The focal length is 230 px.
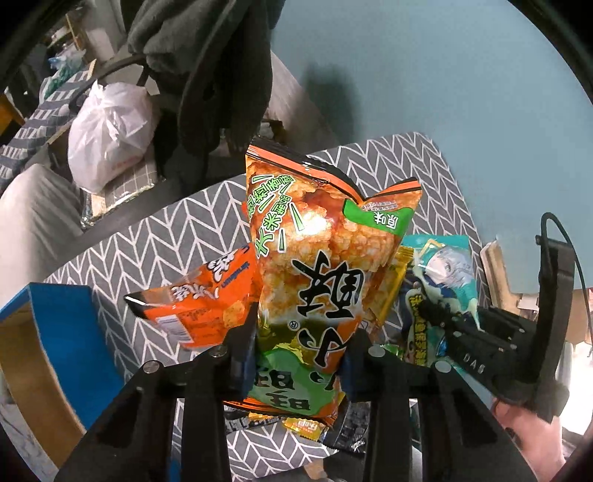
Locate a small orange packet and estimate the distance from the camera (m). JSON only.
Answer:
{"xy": [200, 300], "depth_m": 0.160}

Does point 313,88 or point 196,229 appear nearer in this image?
point 196,229

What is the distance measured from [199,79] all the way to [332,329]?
29.4 centimetres

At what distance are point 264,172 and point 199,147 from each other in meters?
0.298

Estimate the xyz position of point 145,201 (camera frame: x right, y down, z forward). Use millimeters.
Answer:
(-236, -76, 296)

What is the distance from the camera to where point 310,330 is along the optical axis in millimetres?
80

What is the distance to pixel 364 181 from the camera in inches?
11.10

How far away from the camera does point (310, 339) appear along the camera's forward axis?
0.265 ft

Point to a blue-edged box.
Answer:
[63, 334]

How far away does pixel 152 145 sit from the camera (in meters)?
0.448

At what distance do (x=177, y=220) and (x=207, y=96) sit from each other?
18.2 cm

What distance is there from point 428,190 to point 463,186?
91 mm

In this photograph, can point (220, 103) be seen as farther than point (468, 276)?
Yes

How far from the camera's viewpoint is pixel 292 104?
73.7 centimetres

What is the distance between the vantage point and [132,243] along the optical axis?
0.225 m

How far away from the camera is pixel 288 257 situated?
8.0 cm

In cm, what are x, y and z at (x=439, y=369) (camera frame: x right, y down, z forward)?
(5.3, 4.4, 6.2)

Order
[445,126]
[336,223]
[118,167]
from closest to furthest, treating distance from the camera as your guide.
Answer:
[336,223] → [445,126] → [118,167]

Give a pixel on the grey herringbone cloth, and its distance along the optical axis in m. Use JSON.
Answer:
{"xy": [148, 241], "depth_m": 0.229}

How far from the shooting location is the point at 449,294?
180 millimetres

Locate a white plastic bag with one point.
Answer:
(111, 130)
